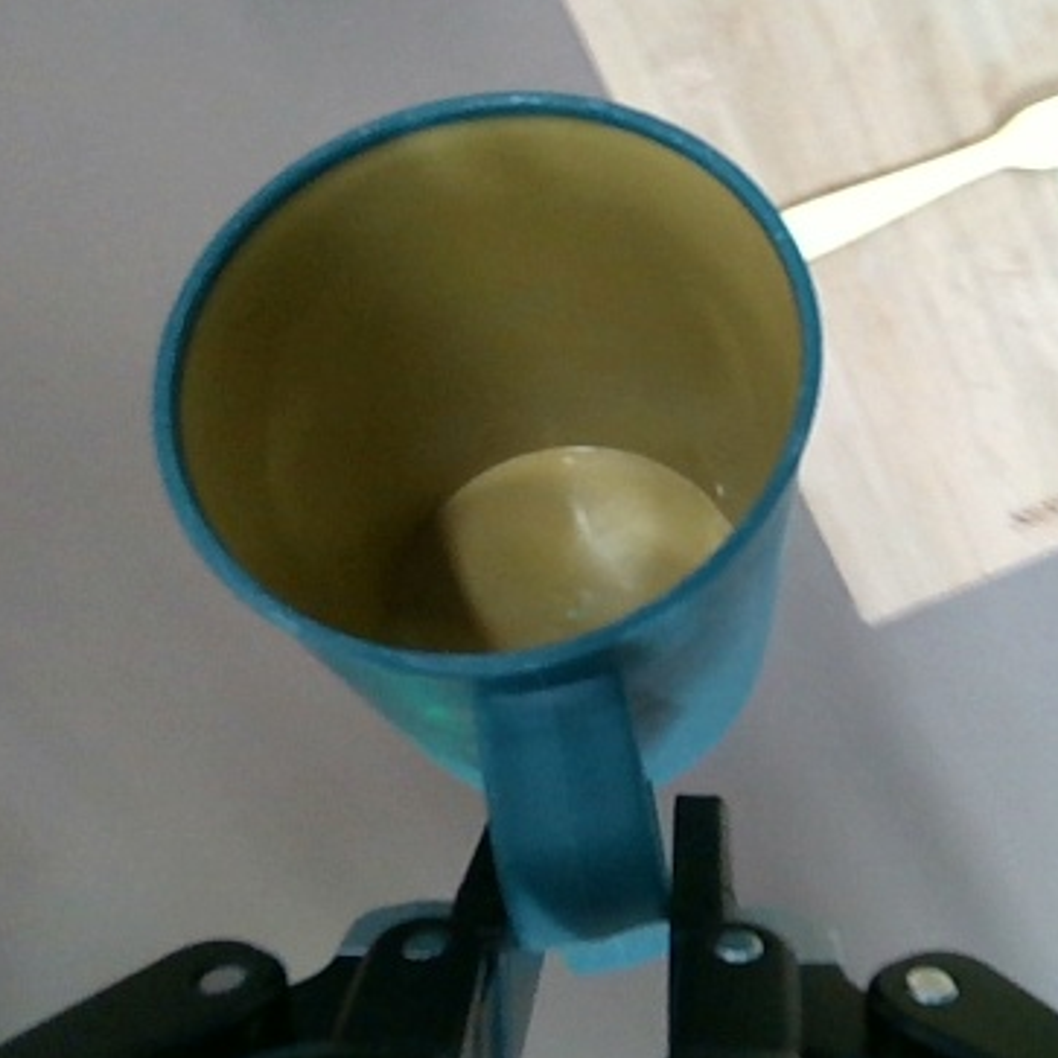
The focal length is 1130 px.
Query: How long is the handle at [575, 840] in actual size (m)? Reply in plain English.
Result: It measures roughly 0.032 m.
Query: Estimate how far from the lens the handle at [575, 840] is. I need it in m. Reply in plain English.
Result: 0.121 m from the camera.
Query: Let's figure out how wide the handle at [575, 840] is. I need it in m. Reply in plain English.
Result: Something like 0.018 m.
